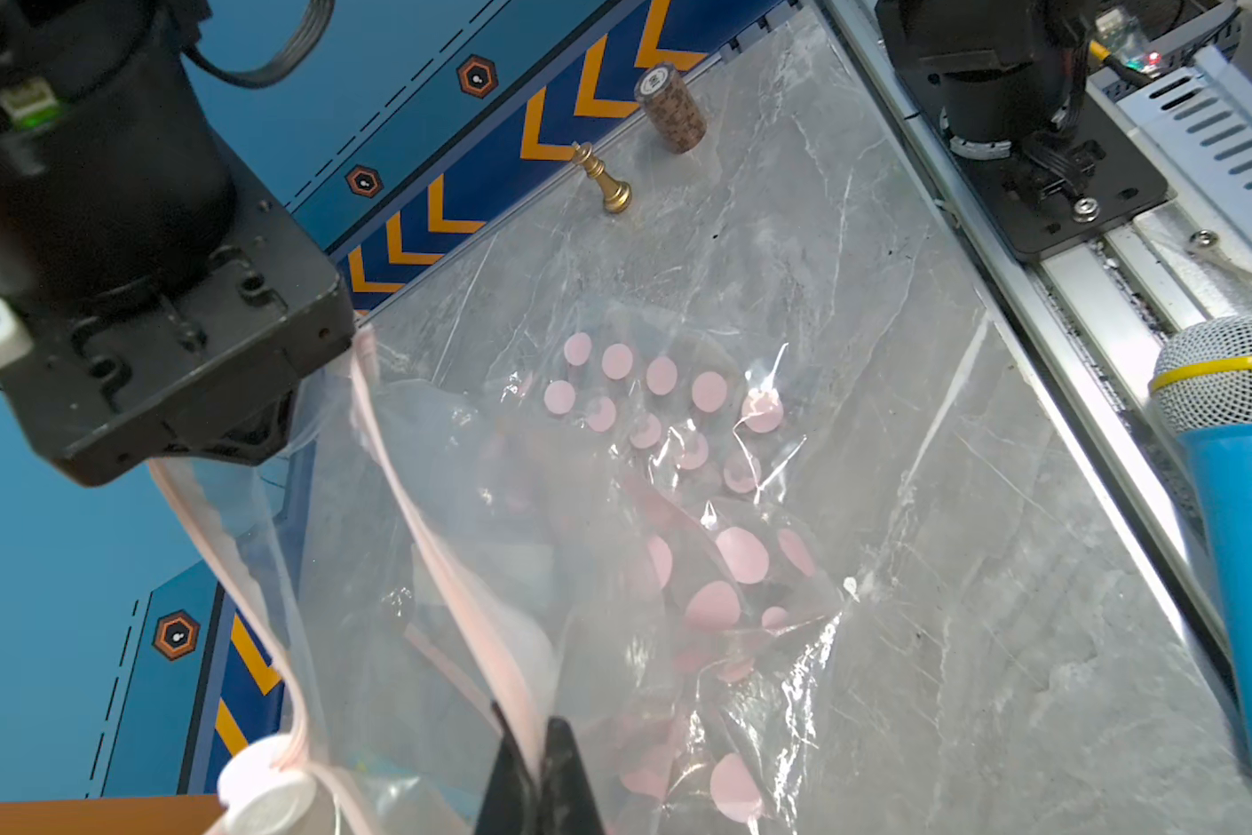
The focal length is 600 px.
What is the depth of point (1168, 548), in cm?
27.5
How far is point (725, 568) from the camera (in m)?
0.398
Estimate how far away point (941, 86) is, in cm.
36.1
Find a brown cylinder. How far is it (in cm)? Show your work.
Position in the image: (670, 107)
Opposite edges: (649, 70), (695, 146)
Span in pixels = √((695 − 649)² + (146 − 70)²) = 89 px
Physical span ≈ 7.6 cm
Depth = focal length × physical span / span in pixels = 600 × 7.6 / 89 = 51.2 cm
